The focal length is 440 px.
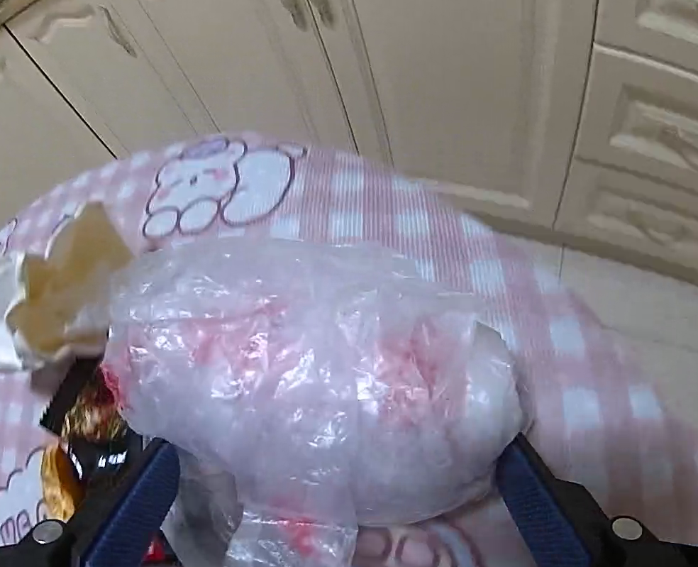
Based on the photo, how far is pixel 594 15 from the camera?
1.362 feet

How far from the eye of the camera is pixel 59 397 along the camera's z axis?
5.54 inches

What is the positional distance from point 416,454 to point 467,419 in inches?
0.56

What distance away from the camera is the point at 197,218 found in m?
0.18

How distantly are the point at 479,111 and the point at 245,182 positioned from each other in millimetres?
581

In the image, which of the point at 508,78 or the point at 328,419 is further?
the point at 508,78

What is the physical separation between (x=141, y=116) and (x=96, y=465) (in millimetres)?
1042

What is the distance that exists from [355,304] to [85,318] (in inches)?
3.49

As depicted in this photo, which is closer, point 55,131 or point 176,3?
point 176,3

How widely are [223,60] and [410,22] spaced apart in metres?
0.36

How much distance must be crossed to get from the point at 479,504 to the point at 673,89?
626mm

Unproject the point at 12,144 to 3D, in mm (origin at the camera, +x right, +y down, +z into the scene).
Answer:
(-846, -378, 831)

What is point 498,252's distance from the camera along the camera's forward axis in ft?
0.49

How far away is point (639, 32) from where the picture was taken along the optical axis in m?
0.40

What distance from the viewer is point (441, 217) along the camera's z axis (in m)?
0.16

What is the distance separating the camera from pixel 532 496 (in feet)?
0.28

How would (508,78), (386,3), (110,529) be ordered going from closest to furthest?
(110,529), (386,3), (508,78)

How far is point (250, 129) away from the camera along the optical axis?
891 mm

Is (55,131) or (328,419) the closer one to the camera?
(328,419)

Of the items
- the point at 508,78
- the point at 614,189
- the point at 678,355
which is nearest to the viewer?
the point at 508,78

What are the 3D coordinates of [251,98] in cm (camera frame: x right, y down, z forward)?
(-18.9, -36.7, 79.9)

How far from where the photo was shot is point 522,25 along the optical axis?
0.48 meters

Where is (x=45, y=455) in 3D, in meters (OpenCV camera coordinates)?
(-0.119, 0.065, 0.131)
